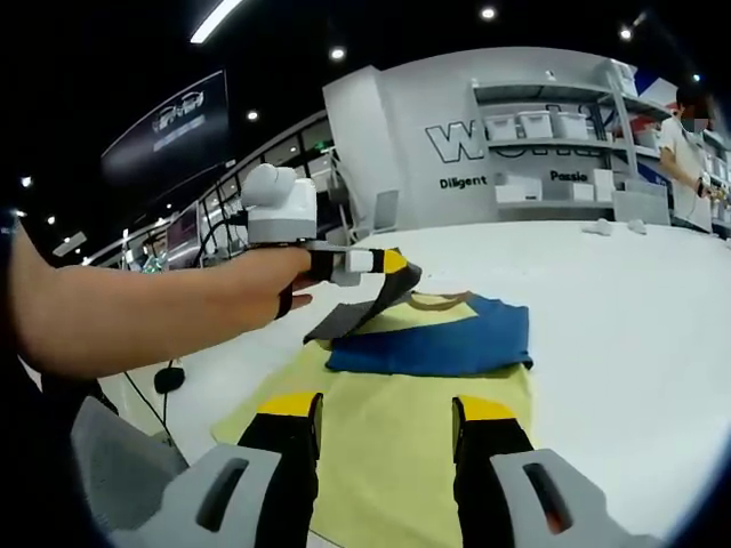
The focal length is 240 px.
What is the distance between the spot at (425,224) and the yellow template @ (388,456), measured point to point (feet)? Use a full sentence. The real-world distance between the spot at (425,224) and the yellow template @ (388,456) is approximately 9.1 feet.
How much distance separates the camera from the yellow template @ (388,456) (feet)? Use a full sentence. The yellow template @ (388,456) lies at roughly 0.6 feet from the camera.
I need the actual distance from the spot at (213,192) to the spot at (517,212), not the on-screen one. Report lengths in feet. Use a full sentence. Going straight from the spot at (213,192) to the spot at (517,212) covers 21.3 feet.
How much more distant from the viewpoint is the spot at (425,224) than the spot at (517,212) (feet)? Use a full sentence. From the camera, the spot at (425,224) is more distant than the spot at (517,212) by 2.1 feet.
